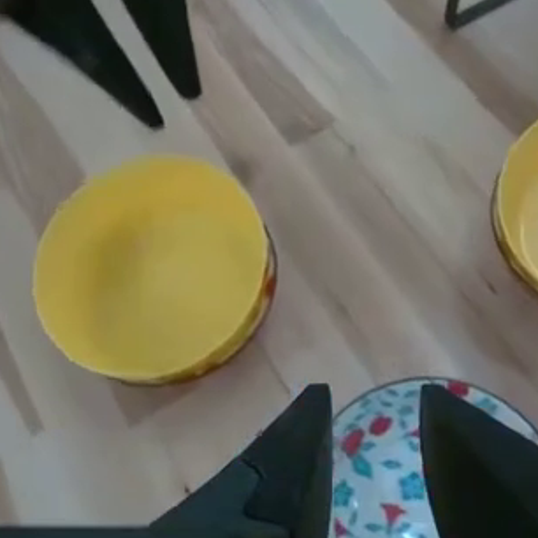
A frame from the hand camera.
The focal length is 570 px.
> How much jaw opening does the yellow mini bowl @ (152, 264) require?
119 mm
